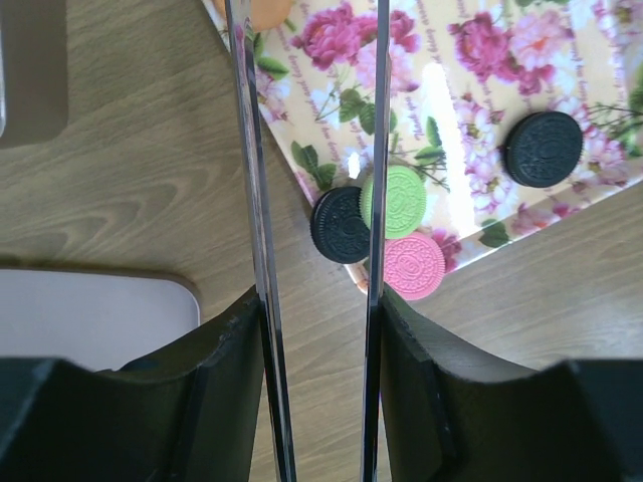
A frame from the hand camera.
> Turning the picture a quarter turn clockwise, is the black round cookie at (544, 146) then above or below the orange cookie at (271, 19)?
below
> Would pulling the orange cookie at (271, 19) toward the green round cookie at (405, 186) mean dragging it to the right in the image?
yes
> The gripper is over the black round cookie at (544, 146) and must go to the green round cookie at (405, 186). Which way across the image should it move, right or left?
left
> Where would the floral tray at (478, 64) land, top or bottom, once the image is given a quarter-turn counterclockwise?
top
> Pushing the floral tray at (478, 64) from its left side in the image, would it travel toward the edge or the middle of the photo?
the edge
